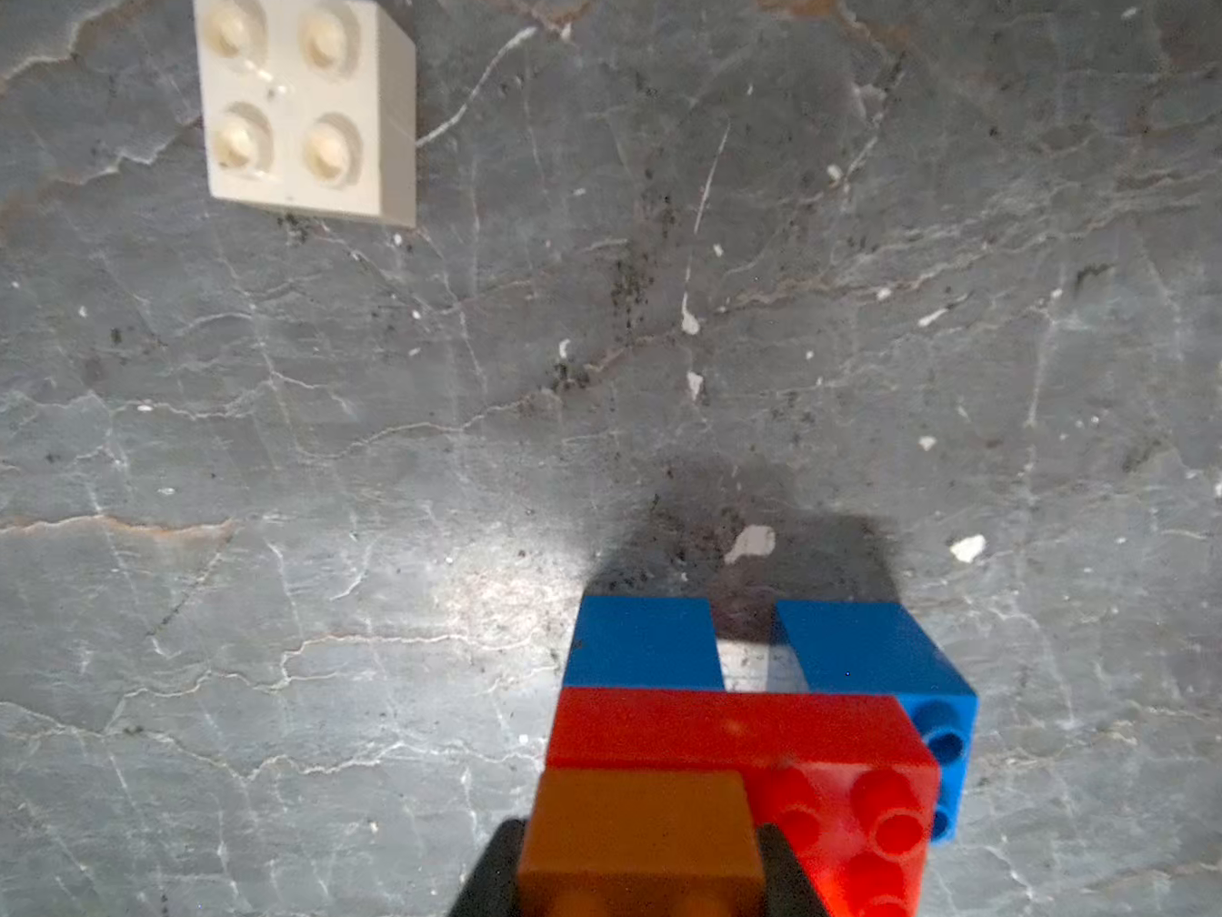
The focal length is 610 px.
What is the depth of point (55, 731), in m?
0.167
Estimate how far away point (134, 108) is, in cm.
12.5
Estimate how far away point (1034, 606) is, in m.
0.151
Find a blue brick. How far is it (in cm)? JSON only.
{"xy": [643, 639], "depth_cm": 13.4}
